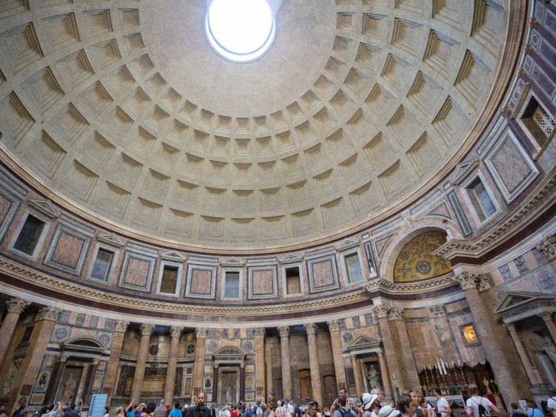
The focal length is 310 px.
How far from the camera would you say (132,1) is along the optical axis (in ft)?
64.8

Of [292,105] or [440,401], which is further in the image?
[292,105]

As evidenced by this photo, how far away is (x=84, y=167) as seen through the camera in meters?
21.4

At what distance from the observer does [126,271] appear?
70.0ft

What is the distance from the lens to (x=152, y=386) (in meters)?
20.0

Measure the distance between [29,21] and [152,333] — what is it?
791 inches

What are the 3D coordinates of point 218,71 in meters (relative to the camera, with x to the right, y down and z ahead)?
(-4.75, -10.97, 24.82)

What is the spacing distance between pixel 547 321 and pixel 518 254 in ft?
9.90

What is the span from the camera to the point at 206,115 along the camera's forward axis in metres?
26.3

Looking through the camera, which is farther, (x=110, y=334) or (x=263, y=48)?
(x=263, y=48)

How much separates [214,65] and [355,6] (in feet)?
36.1

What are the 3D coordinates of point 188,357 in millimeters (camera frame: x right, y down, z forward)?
(-6257, 10340, 21348)

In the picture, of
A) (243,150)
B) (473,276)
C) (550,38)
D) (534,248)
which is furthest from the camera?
(243,150)

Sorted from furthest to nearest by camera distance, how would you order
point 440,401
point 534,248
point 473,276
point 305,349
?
point 305,349, point 473,276, point 534,248, point 440,401

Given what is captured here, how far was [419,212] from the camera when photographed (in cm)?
2025

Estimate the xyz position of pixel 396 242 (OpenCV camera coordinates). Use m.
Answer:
(7.79, 2.24, 20.89)

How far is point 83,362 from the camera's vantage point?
17230mm

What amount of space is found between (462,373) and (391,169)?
13.2 metres

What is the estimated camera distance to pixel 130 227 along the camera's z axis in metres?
23.0

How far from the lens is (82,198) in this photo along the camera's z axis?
836 inches

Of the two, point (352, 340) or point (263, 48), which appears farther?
point (263, 48)

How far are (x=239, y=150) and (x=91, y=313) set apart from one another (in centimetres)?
1673

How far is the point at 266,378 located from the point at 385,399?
8283 mm
